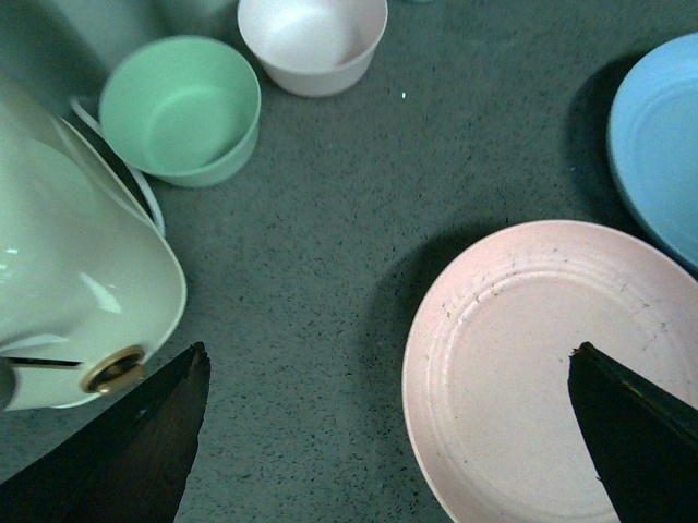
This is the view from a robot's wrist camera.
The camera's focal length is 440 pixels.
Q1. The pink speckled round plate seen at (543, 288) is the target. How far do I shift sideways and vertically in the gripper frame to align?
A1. right 135 millimeters, down 103 millimeters

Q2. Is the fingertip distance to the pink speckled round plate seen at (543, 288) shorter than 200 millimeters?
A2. no

